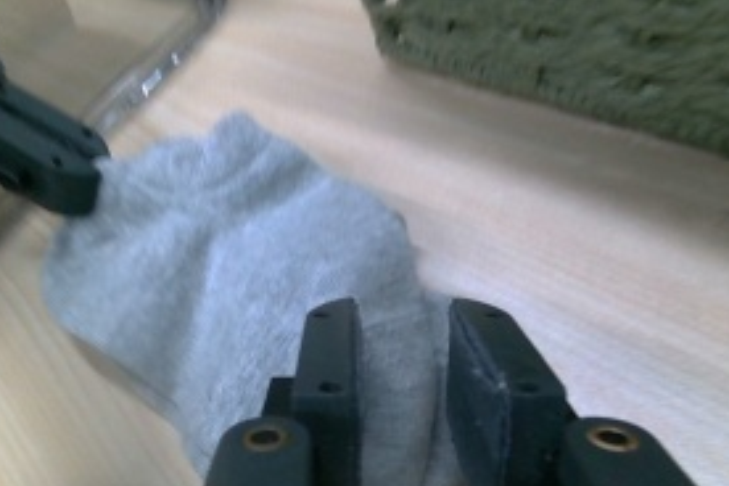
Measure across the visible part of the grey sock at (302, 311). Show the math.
True span ≈ 7.8 cm
Edges: (177, 427), (402, 219)
Span in pixels = sqrt((402 - 177)^2 + (427 - 219)^2) = 306 px
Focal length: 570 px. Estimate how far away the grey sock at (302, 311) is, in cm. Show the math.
Distance from the camera = focal length * true span / span in pixels = 570 * 7.8 / 306 = 14.5 cm
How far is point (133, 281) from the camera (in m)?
0.163
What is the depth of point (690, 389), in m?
0.114
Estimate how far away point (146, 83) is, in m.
0.237
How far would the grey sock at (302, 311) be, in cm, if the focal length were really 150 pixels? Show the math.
Distance from the camera = focal length * true span / span in pixels = 150 * 7.8 / 306 = 3.8 cm
